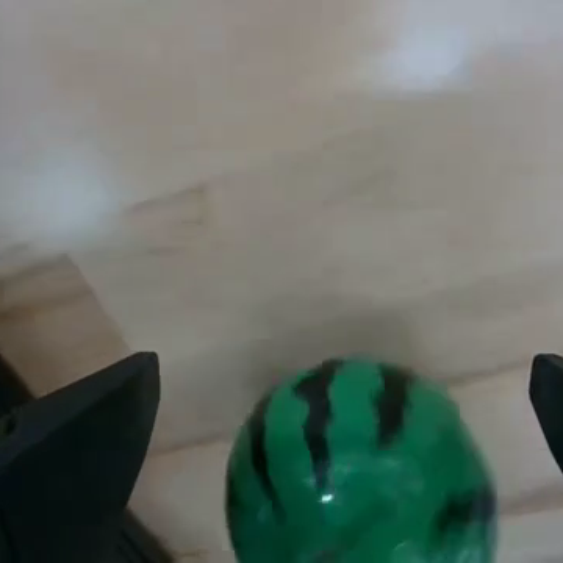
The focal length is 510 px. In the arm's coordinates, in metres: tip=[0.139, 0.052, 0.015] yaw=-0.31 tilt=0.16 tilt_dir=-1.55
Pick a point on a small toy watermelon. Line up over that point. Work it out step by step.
Small toy watermelon: at (362, 484)
Going straight down, the gripper lands at: (334, 310)
Error right in the picture ≈ 0.000 m
Error up in the picture ≈ -0.011 m
Picture right, in the arm's axes = (cos(yaw), sin(yaw)) = (cos(-0.31), sin(-0.31)) = (0.952, -0.305)
Picture up, in the arm's axes = (-sin(yaw), cos(yaw)) = (0.305, 0.952)
Move = error right × picture right + error up × picture up = 0.000 × (0.952, -0.305) + (-0.011) × (0.305, 0.952) = (-0.003, -0.010) m
Goal = tip + move = (0.139, 0.052) + (-0.003, -0.010) = (0.136, 0.042) m
Distance to move = √((-0.003)² + (-0.010)²) = 0.010 m
Lined up before moving (within 0.02 m)? 0.010 < 0.02, so yes
